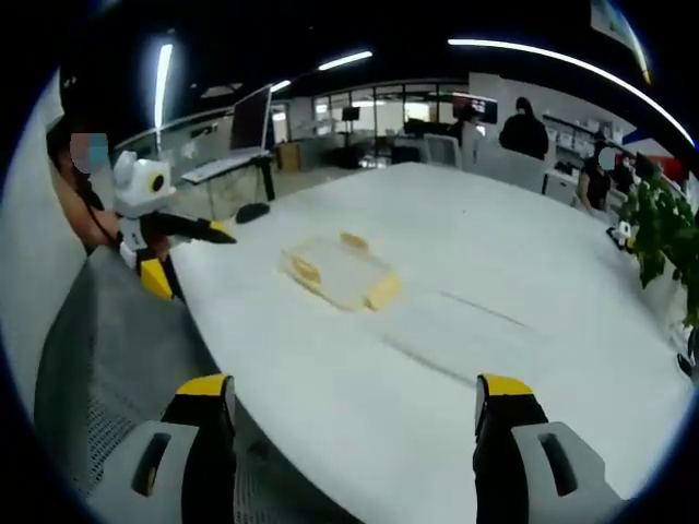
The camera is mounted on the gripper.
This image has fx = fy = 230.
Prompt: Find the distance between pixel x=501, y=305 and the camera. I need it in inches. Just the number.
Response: 10.2

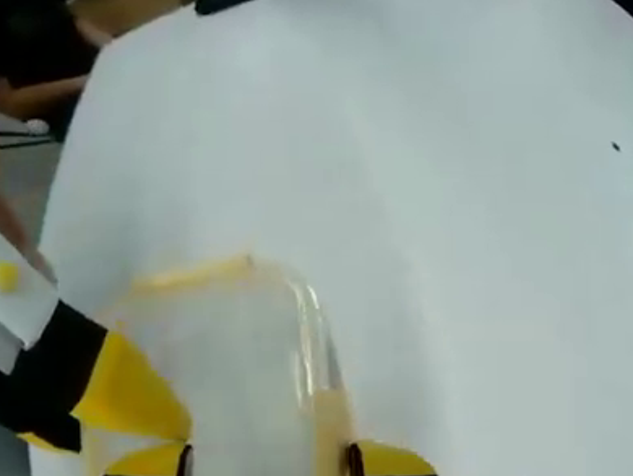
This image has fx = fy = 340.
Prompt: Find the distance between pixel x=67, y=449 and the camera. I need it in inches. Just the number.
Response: 4.2

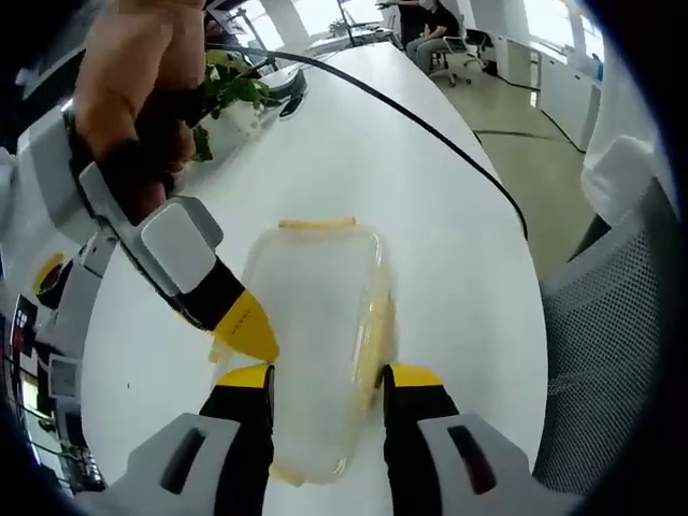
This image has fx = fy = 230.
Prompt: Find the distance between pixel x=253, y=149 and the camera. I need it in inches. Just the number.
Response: 18.2

